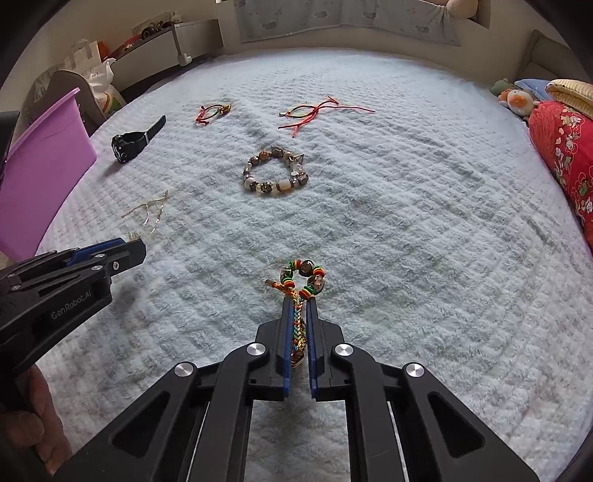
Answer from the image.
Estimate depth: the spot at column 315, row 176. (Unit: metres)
Approx. 0.204 metres.

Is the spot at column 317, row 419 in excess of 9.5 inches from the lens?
No.

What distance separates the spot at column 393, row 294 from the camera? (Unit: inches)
Approx. 5.5 inches.

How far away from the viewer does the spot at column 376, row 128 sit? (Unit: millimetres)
Approx. 260 millimetres.

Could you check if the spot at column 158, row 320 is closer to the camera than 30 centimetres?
Yes.

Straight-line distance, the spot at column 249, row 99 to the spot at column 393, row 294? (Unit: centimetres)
Approx. 40.8 centimetres.

